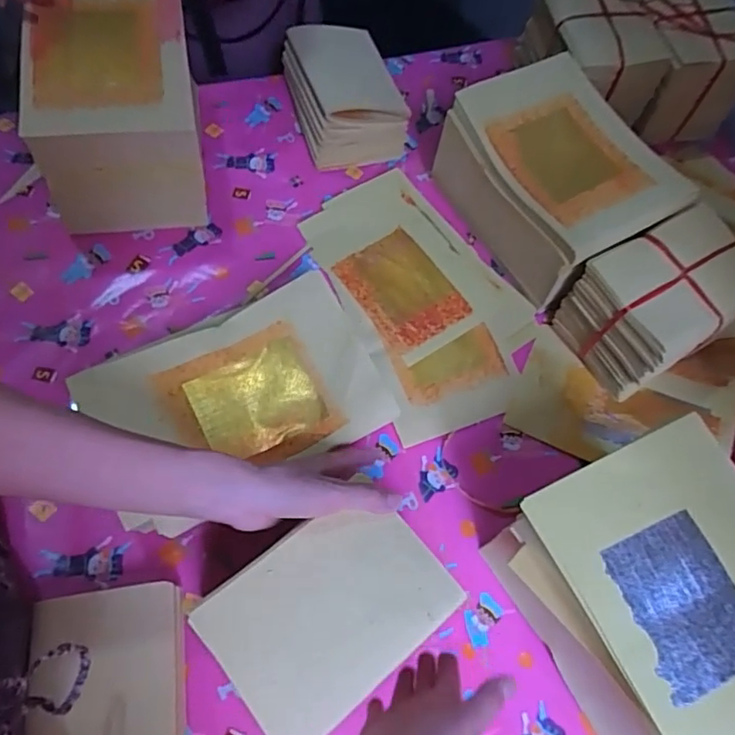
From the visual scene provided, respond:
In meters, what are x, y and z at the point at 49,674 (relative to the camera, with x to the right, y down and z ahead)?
(-0.219, 0.212, 0.408)

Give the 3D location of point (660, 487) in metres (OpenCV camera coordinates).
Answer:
(0.222, 0.091, 0.447)

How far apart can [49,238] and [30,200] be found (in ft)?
0.200

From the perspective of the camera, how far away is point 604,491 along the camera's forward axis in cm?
44.7

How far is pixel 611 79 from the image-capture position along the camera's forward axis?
27.96 inches

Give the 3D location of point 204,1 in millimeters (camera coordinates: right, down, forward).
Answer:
(-217, -485, 782)

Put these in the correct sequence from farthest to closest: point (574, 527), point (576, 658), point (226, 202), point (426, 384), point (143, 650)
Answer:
point (226, 202) → point (426, 384) → point (576, 658) → point (143, 650) → point (574, 527)

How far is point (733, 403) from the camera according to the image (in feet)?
2.124

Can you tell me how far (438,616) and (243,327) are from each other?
12.04 inches

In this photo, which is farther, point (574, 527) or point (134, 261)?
point (134, 261)

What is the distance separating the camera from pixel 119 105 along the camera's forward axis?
1.935ft

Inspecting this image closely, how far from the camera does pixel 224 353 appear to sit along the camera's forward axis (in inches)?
21.62

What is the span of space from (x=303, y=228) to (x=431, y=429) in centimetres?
28.3

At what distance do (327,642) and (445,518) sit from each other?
232mm

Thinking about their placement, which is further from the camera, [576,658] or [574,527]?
[576,658]

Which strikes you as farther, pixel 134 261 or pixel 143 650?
pixel 134 261

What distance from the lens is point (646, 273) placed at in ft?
1.917

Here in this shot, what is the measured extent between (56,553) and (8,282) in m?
0.308

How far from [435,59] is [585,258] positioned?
0.445 metres

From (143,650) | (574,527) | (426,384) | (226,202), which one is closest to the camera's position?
(574,527)

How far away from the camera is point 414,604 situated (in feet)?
1.340

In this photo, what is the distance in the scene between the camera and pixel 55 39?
2.011 ft

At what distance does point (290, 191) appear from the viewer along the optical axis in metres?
0.740
